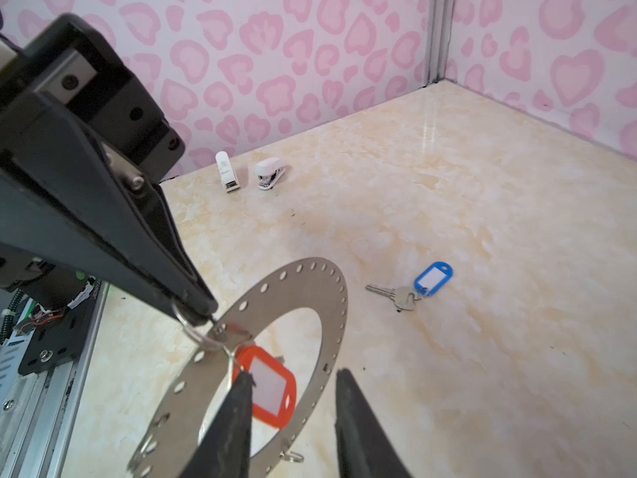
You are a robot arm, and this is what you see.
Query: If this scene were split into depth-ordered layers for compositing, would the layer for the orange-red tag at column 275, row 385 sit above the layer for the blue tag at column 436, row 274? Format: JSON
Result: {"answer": "yes"}
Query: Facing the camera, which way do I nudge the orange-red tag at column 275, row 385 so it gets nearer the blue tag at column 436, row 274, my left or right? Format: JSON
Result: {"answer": "left"}
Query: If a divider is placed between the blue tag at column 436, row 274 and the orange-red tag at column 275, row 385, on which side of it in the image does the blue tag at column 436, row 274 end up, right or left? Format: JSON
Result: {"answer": "right"}
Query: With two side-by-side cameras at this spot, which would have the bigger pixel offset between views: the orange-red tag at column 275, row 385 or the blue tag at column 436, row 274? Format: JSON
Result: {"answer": "the orange-red tag"}
